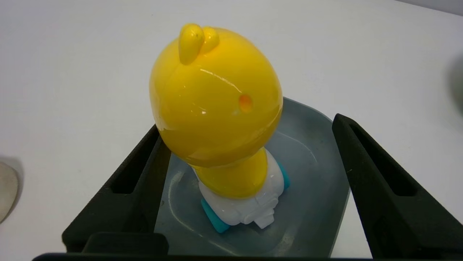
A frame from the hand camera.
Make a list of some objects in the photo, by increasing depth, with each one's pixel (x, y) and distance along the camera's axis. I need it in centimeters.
1. gray plate: [308, 216]; 15.9 cm
2. beige round object: [8, 179]; 18.2 cm

